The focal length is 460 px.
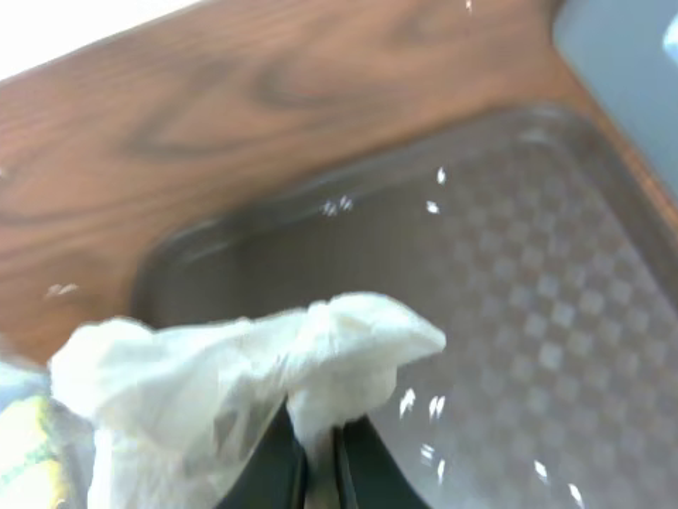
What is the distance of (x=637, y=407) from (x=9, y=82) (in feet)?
1.46

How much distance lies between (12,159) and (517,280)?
1.087 feet

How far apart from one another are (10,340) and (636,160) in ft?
1.28

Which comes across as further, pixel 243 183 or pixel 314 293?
pixel 243 183

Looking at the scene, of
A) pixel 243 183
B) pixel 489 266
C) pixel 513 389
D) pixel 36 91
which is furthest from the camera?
pixel 36 91

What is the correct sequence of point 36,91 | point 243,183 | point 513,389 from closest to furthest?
1. point 513,389
2. point 243,183
3. point 36,91

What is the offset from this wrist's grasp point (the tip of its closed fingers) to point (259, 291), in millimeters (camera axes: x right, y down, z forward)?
(-41, -12, 168)

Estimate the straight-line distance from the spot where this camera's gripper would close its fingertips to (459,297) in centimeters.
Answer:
18.0

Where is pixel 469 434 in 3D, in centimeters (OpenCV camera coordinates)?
(6.7, 9.3, 23.7)

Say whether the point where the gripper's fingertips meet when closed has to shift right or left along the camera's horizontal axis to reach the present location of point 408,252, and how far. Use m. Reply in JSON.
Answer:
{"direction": "right", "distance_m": 0.045}

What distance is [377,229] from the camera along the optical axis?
0.897ft

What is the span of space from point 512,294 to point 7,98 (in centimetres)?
36.0

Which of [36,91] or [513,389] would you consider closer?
[513,389]

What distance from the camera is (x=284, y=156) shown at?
11.57 inches

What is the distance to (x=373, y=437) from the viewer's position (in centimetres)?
7.3

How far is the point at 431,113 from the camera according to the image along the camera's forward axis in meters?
0.30

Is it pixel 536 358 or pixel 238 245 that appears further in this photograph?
pixel 238 245

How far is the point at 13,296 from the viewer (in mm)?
268

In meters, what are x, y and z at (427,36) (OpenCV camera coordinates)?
(0.061, -0.152, 0.321)

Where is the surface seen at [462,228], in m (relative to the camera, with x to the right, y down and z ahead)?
(0.072, -0.015, 0.273)

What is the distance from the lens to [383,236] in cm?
27.2

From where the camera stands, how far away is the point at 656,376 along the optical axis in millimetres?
245

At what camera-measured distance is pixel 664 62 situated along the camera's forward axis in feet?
0.83

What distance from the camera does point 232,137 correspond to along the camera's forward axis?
299 mm

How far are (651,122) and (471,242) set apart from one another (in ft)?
0.42

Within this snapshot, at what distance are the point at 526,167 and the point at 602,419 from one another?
14.6 cm

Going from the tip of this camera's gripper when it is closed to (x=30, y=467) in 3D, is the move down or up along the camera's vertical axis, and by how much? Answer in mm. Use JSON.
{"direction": "down", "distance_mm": 58}
